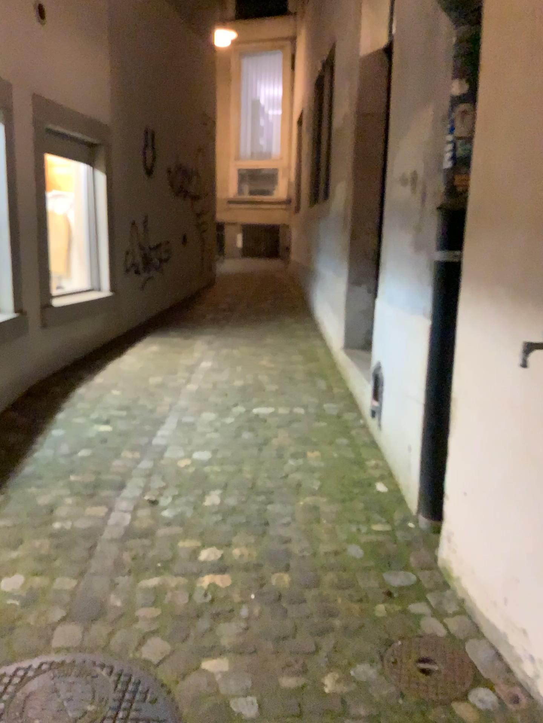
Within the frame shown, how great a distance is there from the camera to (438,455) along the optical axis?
7.78 feet

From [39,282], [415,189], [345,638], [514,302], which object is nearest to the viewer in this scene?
[514,302]

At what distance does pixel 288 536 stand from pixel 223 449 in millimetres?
835

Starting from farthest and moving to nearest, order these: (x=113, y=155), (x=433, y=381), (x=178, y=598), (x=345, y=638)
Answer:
(x=113, y=155), (x=433, y=381), (x=178, y=598), (x=345, y=638)

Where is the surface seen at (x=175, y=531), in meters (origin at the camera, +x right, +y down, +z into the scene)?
(-0.37, 0.68, 2.34)

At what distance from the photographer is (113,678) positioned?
166 centimetres

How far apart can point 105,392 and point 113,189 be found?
6.01ft

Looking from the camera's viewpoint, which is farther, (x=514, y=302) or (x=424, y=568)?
(x=424, y=568)

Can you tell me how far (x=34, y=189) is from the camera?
362cm

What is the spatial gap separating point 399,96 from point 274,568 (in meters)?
2.06

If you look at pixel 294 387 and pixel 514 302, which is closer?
pixel 514 302

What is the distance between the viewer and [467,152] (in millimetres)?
2027

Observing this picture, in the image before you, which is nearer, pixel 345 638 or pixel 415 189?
pixel 345 638

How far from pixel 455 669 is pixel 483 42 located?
1788 millimetres

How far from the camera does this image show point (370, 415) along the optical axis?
341 centimetres

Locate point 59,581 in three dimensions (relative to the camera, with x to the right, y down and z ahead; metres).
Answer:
(-0.70, 0.76, 2.03)

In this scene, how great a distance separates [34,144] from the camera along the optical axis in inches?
143

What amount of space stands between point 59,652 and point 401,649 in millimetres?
989

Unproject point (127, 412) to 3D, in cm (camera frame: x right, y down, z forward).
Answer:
(-82, 34, 350)

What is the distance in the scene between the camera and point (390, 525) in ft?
7.83

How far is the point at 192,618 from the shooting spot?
6.17 ft

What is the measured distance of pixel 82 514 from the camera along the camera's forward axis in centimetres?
243

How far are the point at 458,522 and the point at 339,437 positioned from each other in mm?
1255
